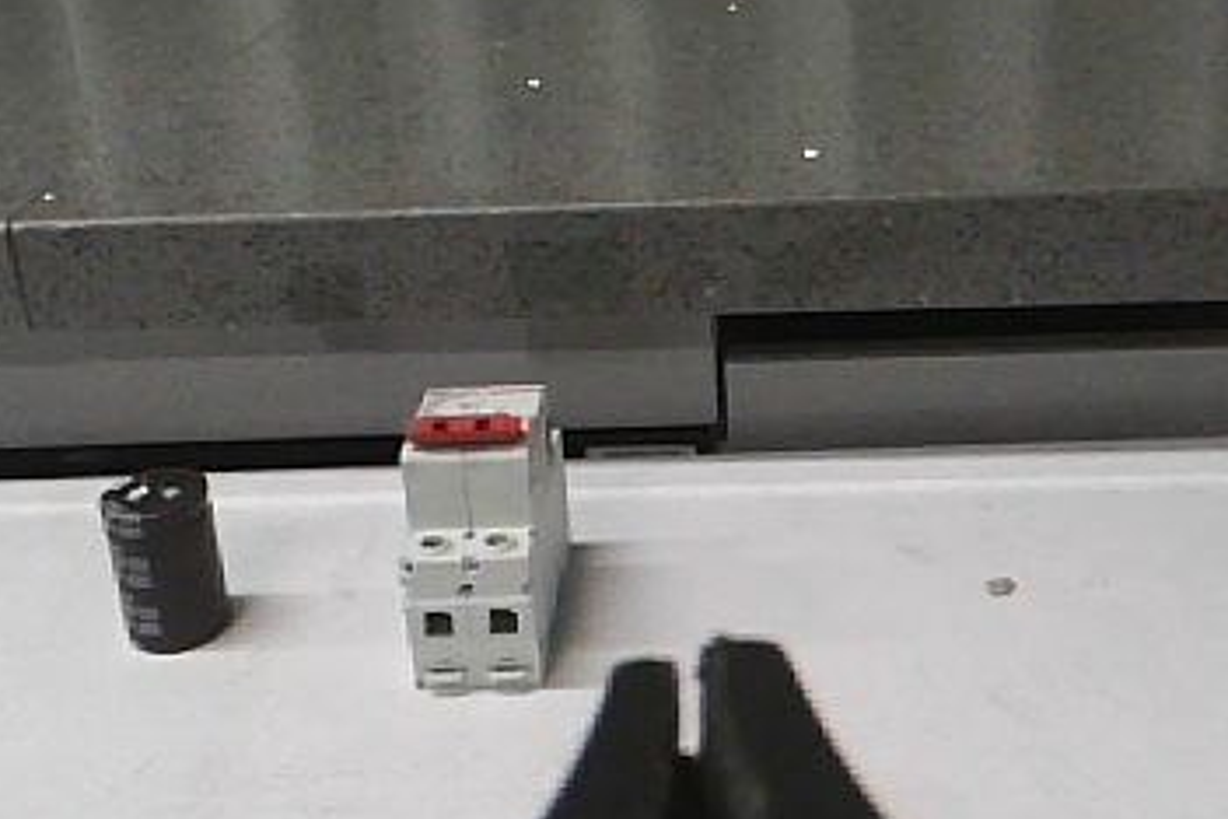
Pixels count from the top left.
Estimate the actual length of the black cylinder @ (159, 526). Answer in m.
about 0.052 meters
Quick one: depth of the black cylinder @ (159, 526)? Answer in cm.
about 48.3 centimeters
